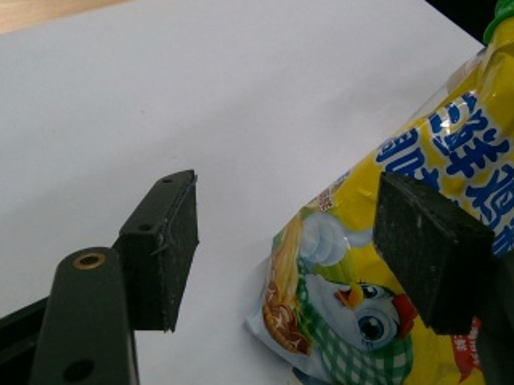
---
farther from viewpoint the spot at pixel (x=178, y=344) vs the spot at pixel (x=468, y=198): spot at pixel (x=178, y=344)
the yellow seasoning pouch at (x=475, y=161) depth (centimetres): 12.7
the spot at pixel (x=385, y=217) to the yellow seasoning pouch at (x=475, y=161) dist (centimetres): 5.3
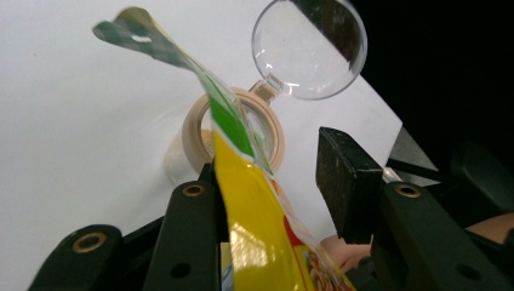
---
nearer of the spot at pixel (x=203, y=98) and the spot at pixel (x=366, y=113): spot at pixel (x=203, y=98)
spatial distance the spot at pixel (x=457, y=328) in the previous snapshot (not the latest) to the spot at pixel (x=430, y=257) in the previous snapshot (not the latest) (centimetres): 1.6
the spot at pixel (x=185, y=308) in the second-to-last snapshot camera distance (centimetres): 20.3
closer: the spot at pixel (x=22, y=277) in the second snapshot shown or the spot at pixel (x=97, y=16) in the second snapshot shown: spot at pixel (x=22, y=277) in the second snapshot shown
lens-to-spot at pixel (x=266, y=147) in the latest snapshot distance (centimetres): 21.8
